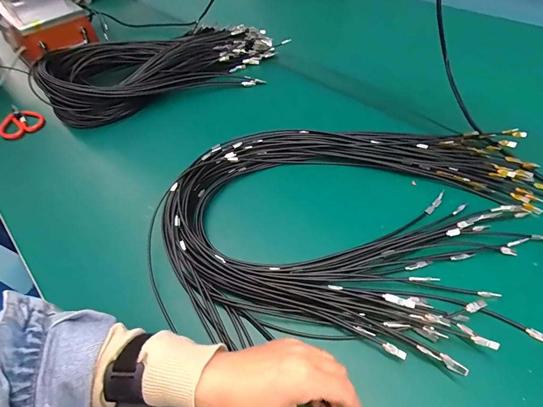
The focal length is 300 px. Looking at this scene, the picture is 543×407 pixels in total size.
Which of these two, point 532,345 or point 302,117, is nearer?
point 532,345

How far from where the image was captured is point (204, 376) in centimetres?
24.4

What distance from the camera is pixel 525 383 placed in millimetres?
300

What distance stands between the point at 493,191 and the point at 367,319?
293 millimetres

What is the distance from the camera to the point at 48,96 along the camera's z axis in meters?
0.618

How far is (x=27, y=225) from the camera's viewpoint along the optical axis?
3.931 feet

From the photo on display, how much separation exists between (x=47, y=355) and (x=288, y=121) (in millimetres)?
739

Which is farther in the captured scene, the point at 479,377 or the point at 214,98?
the point at 214,98

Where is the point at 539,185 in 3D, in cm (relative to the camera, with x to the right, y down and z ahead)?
(40.6, -2.8, 45.1)

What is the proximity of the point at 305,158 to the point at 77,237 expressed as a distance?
47.76 inches

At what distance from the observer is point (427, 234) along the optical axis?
398mm

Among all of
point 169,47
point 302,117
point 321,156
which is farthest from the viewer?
point 302,117

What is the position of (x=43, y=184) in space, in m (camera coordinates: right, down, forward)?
(-0.782, -0.067, 1.020)

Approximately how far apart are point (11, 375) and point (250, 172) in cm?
37.1

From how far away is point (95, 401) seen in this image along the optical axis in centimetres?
26.0

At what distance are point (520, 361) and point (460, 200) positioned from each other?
21.1 cm

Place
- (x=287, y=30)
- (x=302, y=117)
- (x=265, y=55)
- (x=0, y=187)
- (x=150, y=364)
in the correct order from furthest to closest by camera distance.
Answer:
(x=287, y=30)
(x=0, y=187)
(x=302, y=117)
(x=265, y=55)
(x=150, y=364)

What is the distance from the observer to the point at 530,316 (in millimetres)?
342

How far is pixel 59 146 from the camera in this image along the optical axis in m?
0.814

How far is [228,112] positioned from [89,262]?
1.124 meters

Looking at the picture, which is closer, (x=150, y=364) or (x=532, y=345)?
(x=150, y=364)

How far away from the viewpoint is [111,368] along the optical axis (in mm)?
261

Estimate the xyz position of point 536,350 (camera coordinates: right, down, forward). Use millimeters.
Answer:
(284, 158, 318)
